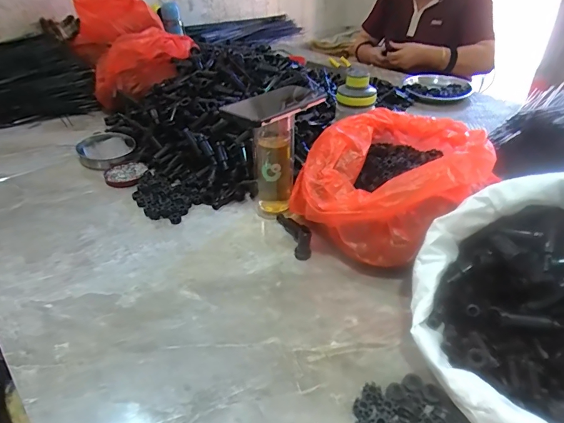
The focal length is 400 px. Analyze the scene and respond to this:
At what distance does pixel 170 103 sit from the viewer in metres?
0.90

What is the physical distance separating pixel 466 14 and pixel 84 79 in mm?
1211

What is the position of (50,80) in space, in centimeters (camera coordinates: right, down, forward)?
(-62.1, -35.2, 108.7)

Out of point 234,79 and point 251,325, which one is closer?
point 251,325

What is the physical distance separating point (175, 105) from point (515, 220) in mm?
696

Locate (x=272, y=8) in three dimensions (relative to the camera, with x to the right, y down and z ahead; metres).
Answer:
(-0.044, -0.914, 1.821)

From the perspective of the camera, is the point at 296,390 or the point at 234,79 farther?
the point at 234,79

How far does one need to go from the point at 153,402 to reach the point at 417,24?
4.774 ft

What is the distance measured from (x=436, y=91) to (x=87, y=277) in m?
0.99

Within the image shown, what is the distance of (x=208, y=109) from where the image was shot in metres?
0.83

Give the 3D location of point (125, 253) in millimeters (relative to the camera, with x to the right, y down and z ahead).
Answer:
(-234, 63, 605)

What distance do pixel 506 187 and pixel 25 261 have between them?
0.66 meters

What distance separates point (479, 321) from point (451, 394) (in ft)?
0.34

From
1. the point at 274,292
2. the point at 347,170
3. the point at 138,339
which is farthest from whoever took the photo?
the point at 347,170

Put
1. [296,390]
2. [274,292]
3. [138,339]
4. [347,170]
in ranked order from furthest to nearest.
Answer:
[347,170], [274,292], [138,339], [296,390]

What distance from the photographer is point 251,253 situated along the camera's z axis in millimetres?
599

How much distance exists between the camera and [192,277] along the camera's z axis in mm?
563

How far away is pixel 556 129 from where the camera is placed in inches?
27.47

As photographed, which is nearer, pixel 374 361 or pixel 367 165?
pixel 374 361

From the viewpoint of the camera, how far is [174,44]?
101.0 centimetres

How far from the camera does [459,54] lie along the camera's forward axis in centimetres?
126.7

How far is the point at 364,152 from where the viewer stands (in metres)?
0.61

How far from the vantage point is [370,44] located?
1545mm
